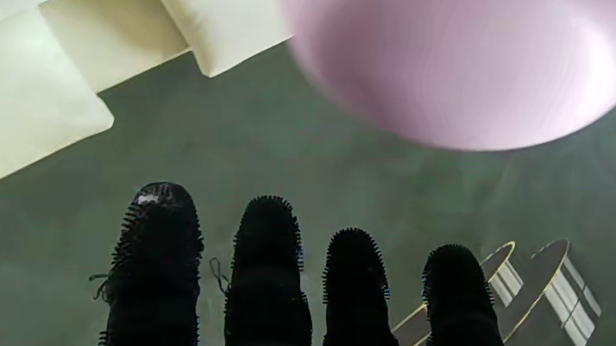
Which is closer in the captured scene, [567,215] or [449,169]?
[449,169]

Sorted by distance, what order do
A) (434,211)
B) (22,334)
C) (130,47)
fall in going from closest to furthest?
(22,334) < (130,47) < (434,211)

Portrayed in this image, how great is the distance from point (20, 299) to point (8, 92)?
213 mm

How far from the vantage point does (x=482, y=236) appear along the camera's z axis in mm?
731

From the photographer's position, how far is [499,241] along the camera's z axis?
29.06 inches

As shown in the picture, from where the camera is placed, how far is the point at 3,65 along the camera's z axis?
0.529 meters

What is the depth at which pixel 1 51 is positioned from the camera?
1.734 feet

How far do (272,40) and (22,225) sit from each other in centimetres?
36.0

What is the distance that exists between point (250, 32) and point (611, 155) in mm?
717

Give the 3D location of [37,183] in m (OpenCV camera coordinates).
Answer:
(-0.281, 0.009, 0.536)

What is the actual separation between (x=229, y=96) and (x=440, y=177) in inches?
13.53

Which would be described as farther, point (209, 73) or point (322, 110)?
point (322, 110)

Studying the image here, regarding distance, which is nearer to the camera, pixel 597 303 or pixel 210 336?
pixel 210 336

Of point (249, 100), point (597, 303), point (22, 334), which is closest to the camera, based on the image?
point (22, 334)

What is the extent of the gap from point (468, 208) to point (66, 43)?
0.591 metres

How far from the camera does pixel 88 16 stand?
56.6 cm

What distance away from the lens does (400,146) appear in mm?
717

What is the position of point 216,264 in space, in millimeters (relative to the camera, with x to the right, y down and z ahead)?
(-108, 110, 600)

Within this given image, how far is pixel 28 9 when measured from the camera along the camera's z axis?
1.756 ft

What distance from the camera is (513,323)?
0.718 meters

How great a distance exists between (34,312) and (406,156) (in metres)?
0.498

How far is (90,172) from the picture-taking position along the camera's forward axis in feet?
1.826

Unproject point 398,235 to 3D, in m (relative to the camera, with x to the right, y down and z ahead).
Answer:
(0.137, 0.093, 0.701)
